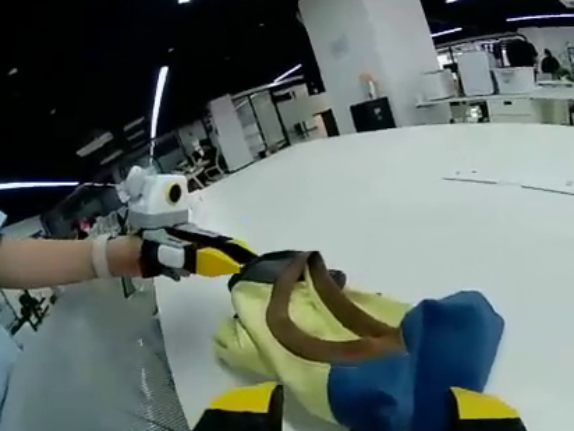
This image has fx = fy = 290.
Depth-wise, of the thin flat white strip located at (520, 183) and the garment located at (357, 348), the nearer is the garment.
The surface at (404, 76) and the surface at (266, 267) are 116 in apart.
The scene depth at the surface at (404, 76) is 101 in.
The range from the camera to the surface at (220, 299) is 17 in.
The thin flat white strip located at (520, 183) and the garment located at (357, 348) are 17 in apart.
As the crow flies, the surface at (116, 258) to the surface at (159, 236) is 3 in.
Of the surface at (116, 258) and the surface at (266, 267), the one nearer the lens is the surface at (266, 267).
In this photo, of the surface at (279, 258) and the surface at (559, 388), the one closer to the camera is the surface at (559, 388).
